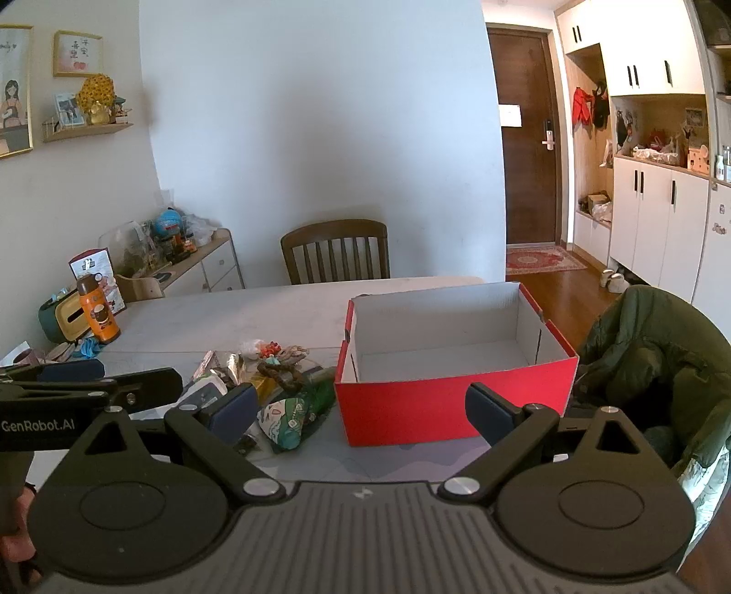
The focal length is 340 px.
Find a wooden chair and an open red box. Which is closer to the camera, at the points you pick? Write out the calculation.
Wooden chair: at (336, 251), depth ≈ 145.5 cm
Open red box: at (452, 402), depth ≈ 36.4 cm
Compare the depths: 36.4 < 145.5
Answer: open red box
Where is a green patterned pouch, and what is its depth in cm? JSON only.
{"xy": [288, 423], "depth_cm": 40.4}
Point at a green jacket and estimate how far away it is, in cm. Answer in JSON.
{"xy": [653, 361], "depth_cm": 61.4}
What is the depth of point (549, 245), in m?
2.913
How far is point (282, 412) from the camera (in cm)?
41.5
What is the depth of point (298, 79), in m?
1.162
